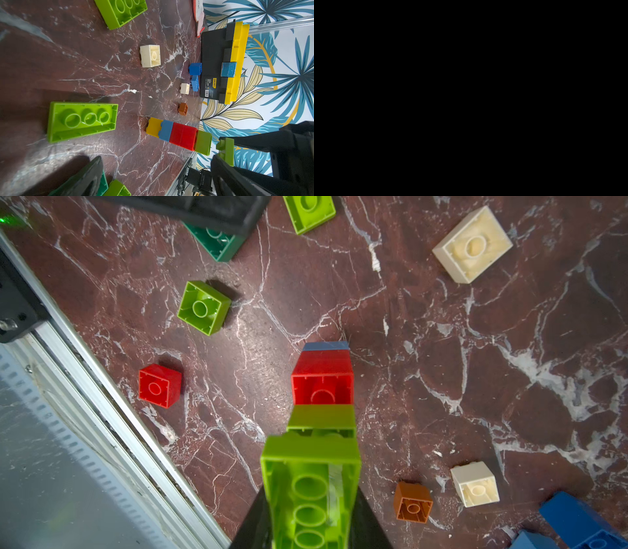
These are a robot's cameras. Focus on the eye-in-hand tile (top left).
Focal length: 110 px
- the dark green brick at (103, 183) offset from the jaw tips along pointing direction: 0.010 meters
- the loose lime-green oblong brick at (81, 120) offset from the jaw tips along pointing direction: 0.028 meters
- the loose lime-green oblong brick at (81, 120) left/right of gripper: Left
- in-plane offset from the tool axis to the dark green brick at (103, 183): Left 0.062 meters, down 0.055 meters
